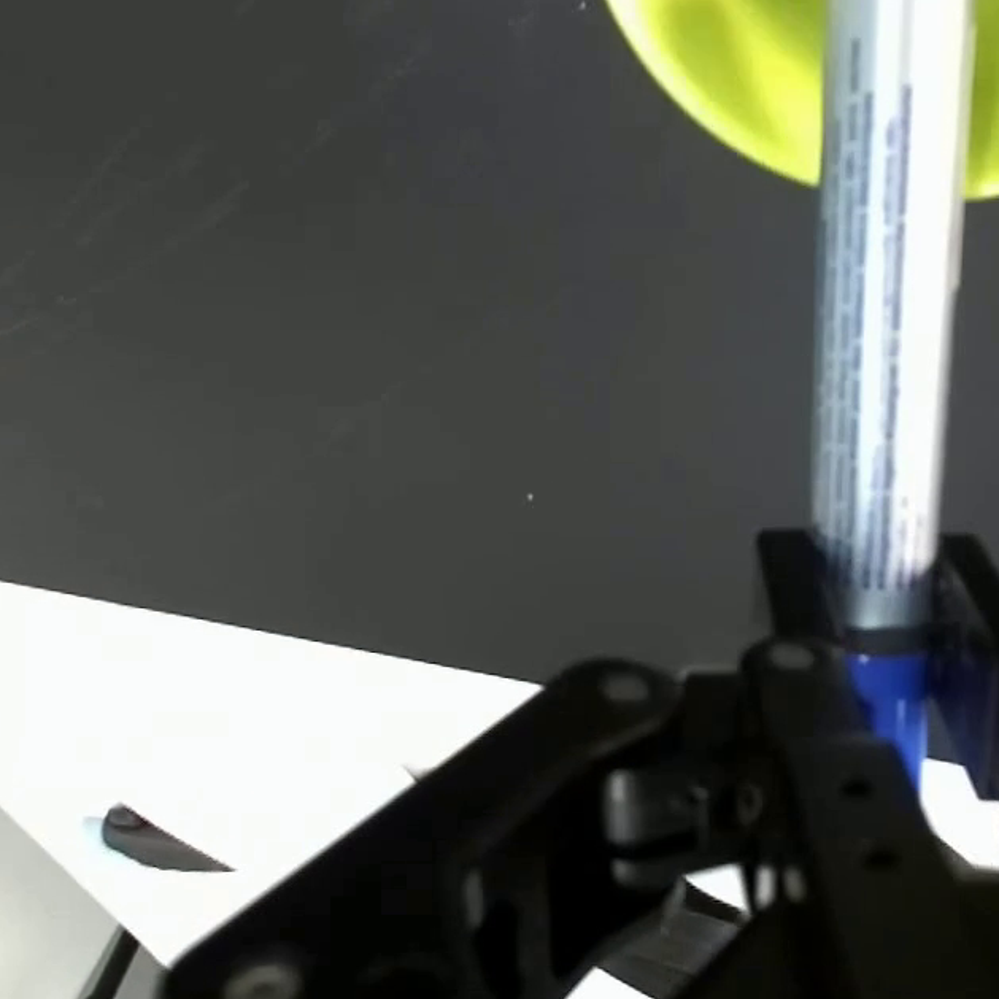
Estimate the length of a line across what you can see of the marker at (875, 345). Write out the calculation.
Physical size ≈ 1.7 cm
Edges: (817, 342), (949, 349)
Size in the image = √((949 − 817)² + (349 − 342)²) = 132 px
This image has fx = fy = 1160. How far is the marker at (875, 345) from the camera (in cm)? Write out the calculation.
Distance = focal length × physical size ÷ size in the image = 1160 × 1.7 ÷ 132 = 14.9 cm
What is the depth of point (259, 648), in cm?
54.9
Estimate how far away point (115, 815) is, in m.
0.79
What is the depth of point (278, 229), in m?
0.34
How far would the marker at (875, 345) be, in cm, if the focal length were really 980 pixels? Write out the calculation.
Distance = focal length × physical size ÷ size in the image = 980 × 1.7 ÷ 132 = 12.6 cm
